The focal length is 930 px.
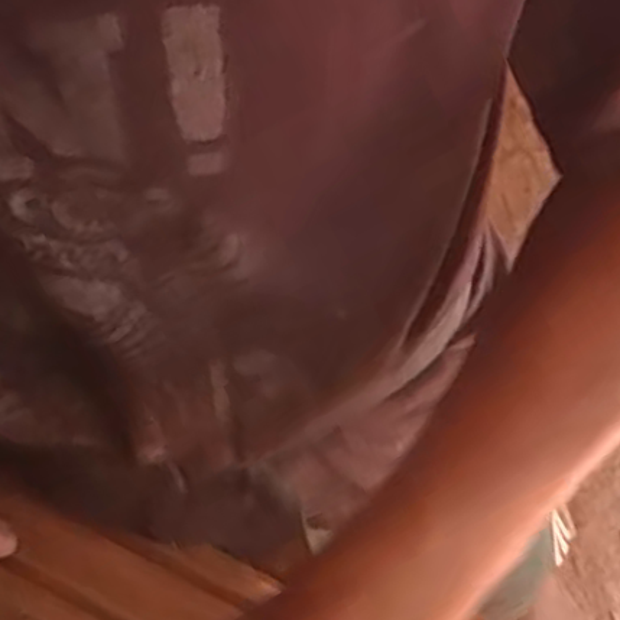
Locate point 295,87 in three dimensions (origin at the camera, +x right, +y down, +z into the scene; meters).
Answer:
(-0.002, -0.047, 0.208)

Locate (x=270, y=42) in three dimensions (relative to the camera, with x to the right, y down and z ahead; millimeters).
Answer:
(-7, -52, 197)

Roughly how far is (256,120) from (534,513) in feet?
0.534

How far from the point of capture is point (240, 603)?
44.6cm

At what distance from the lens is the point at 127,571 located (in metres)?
0.458

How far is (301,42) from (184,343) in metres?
0.112

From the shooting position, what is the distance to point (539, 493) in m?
0.294

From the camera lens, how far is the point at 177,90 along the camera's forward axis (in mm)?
199

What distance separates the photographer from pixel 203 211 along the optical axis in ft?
0.751

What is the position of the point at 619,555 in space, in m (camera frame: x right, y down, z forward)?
(0.428, 0.340, 1.213)

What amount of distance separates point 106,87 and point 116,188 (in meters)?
0.029

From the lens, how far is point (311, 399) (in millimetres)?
327

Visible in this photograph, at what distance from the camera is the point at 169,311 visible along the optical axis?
26.7 centimetres

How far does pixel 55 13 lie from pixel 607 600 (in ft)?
3.911

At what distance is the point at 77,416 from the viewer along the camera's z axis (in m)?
0.345

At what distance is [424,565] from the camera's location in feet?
0.947
